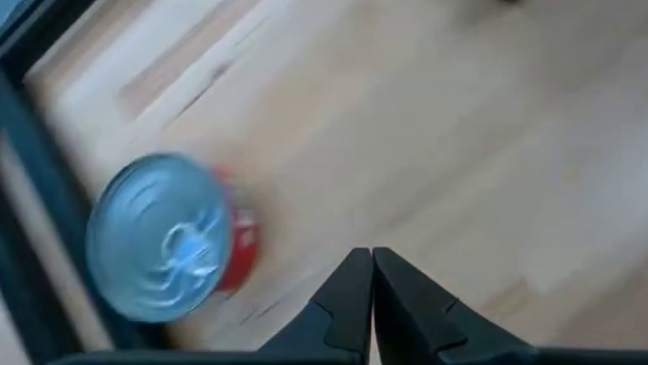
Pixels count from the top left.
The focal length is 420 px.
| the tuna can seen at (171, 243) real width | 9 cm. |
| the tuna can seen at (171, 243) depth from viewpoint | 21 cm. |
